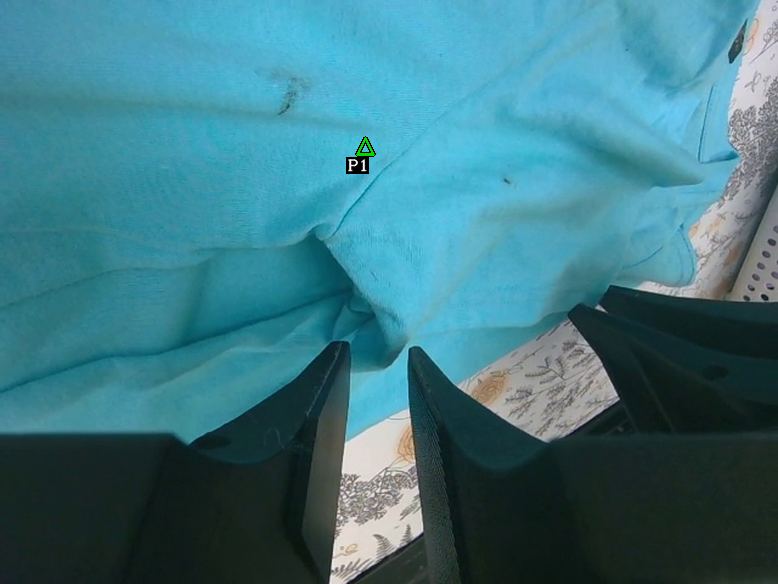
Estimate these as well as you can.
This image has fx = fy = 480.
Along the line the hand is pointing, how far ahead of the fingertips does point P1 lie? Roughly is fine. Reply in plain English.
Approx. 4 cm.
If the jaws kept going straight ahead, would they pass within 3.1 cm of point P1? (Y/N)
N
